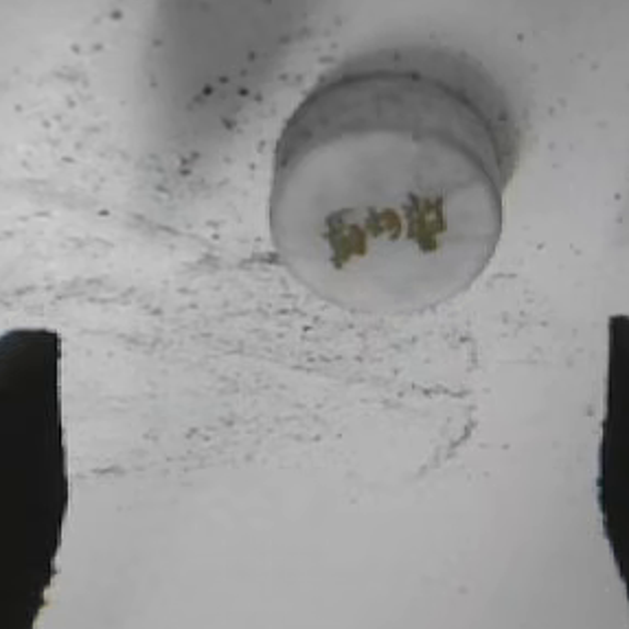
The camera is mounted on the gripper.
> Quick one: depth of the cap @ (386, 189)?
A) 0.19 m
B) 0.13 m
B)
> Hey, how wide's the cap @ (386, 189)? Roughly is fine.
0.03 m
